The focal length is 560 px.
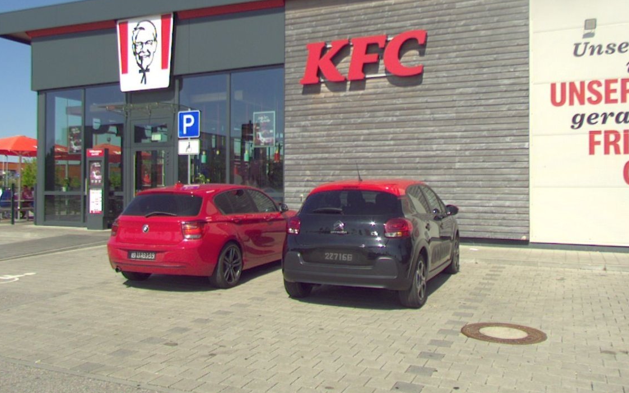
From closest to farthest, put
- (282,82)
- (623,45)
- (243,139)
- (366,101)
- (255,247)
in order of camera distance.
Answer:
(255,247) < (623,45) < (366,101) < (282,82) < (243,139)

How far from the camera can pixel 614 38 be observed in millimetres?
10591

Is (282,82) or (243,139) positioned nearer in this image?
(282,82)

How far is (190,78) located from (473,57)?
23.5ft

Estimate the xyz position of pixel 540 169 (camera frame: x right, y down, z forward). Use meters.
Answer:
(4.43, -0.51, 11.13)

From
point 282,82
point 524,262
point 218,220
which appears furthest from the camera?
point 282,82

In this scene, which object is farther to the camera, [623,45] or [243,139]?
[243,139]

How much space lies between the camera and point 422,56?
11.9 metres

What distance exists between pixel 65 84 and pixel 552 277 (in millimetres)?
14076

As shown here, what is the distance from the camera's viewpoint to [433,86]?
11797 millimetres

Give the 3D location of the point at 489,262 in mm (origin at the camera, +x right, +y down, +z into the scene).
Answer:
(3025, 1102, 9835)

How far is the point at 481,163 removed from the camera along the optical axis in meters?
11.5

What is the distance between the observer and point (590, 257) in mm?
10047

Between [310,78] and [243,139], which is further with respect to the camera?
[243,139]

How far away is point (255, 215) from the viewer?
27.7 feet

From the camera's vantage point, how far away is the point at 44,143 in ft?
54.9

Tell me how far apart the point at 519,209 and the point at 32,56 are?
47.8ft

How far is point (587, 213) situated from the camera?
10.8m

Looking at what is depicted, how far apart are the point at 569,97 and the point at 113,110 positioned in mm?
11189

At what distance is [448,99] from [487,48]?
1244mm

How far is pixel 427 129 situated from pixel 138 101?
26.5ft

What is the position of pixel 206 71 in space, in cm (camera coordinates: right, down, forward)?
(-278, -312, 1416)

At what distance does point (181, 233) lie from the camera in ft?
23.3
